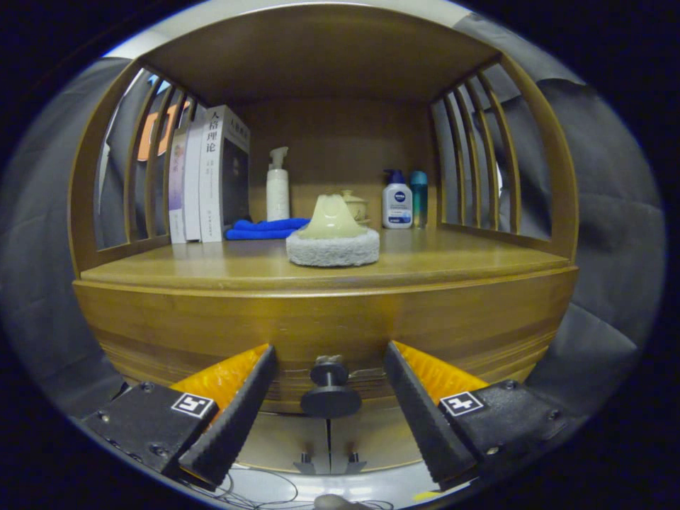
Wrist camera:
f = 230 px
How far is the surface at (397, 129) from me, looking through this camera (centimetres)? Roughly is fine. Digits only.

43

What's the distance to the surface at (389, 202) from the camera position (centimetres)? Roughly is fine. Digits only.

43

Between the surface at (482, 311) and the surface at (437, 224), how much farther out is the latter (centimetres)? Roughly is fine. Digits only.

34

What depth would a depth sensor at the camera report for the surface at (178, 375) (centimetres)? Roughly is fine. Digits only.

13

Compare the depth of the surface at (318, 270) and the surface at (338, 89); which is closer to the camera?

surface at (318, 270)

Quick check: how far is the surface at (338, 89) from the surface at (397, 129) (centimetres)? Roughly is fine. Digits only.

17

